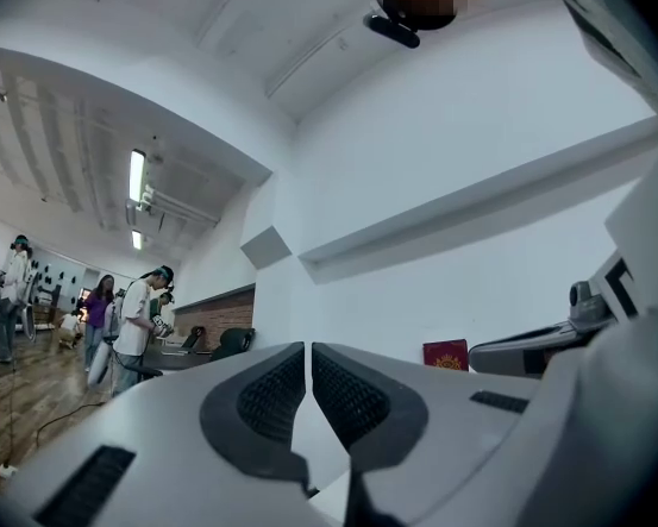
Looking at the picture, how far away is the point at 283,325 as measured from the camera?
2.947ft

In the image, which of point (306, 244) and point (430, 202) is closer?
point (430, 202)

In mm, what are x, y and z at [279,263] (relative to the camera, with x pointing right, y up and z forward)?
(-307, -1, 1077)

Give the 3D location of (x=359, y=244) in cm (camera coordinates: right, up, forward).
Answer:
(16.1, 9.8, 92.8)

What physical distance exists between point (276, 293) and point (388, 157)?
95.0 centimetres

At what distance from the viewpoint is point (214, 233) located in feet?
8.754

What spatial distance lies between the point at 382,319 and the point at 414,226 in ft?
1.448

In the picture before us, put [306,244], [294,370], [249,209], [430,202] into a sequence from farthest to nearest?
1. [249,209]
2. [306,244]
3. [430,202]
4. [294,370]

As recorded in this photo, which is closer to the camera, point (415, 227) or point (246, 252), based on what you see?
point (415, 227)

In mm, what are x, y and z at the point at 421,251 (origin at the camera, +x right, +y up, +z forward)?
(406, 49, 750)

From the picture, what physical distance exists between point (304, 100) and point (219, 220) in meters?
2.274

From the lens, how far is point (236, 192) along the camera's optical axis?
2461 mm

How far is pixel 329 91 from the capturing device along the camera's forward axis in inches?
55.62

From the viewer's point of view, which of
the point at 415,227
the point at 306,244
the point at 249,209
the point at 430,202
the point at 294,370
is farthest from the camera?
the point at 249,209

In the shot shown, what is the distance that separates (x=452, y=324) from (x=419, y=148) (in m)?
0.760

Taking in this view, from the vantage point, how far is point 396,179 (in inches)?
29.20

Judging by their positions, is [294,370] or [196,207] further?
[196,207]

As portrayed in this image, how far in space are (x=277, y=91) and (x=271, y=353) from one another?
227.1 centimetres

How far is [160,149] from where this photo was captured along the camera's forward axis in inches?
56.50

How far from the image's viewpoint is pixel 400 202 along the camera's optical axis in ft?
2.316

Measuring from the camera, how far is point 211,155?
0.987m

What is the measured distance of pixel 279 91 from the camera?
1.353 meters

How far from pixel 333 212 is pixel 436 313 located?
0.677 meters
